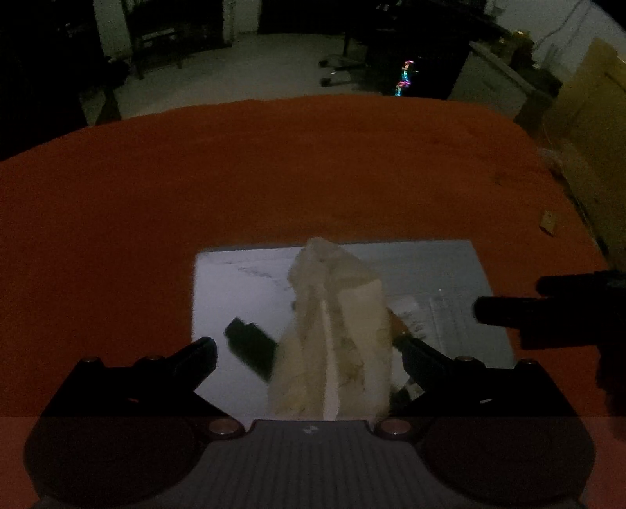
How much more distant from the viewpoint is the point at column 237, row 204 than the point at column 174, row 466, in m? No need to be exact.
0.38
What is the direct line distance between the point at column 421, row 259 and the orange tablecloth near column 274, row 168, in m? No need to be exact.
0.28
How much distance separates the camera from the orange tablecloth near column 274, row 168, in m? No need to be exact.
0.47
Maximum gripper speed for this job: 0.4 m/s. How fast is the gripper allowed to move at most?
The gripper may move at up to 0.4 m/s.
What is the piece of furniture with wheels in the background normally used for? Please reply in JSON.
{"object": "wheeled chair", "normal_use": "sitting on, usually at a desk"}
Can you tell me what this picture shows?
In a dim room, a gripper reaches over an orange-covered table where a crumpled pale cloth or bag lies among a few other items on a flat whitish board or box.
